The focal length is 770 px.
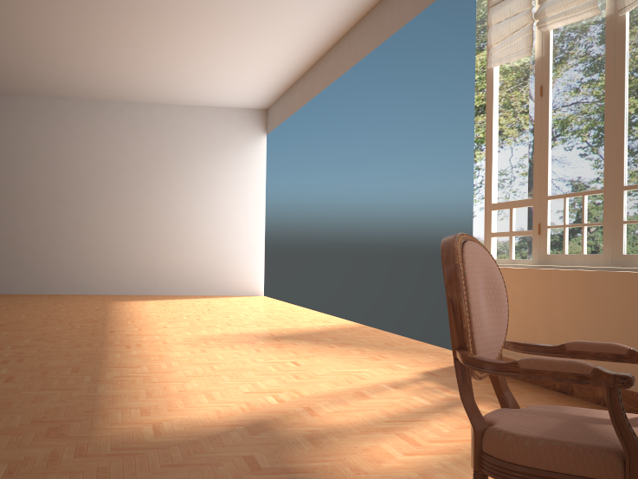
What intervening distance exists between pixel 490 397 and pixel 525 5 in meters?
2.92

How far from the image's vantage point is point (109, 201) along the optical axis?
15.6 metres

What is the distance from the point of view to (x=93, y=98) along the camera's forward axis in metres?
15.4

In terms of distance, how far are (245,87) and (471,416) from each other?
12837 millimetres

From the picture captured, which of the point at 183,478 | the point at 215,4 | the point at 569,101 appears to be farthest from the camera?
the point at 215,4

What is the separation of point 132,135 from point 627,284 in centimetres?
1281

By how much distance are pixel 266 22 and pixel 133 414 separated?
7439mm

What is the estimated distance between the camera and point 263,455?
129 inches

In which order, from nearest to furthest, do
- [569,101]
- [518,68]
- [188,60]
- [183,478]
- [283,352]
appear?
1. [183,478]
2. [569,101]
3. [518,68]
4. [283,352]
5. [188,60]

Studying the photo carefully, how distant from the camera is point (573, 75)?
5318 mm

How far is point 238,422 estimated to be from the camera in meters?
3.91

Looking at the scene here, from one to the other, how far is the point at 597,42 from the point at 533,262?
160 cm

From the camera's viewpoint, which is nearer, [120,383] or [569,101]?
[120,383]

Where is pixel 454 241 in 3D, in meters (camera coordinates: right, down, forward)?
(0.37, 0.01, 2.12)

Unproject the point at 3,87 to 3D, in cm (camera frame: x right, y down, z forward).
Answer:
(-604, -292, 1437)

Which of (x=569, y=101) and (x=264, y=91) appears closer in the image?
(x=569, y=101)

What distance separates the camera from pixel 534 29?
229 inches

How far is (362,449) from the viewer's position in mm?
3422

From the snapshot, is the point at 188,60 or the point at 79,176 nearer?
the point at 188,60

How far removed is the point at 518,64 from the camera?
6024 mm

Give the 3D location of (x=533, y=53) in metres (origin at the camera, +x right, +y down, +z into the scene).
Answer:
(1.59, -1.38, 5.82)

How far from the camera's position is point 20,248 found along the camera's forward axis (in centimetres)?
1513

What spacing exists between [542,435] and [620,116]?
3.42 m
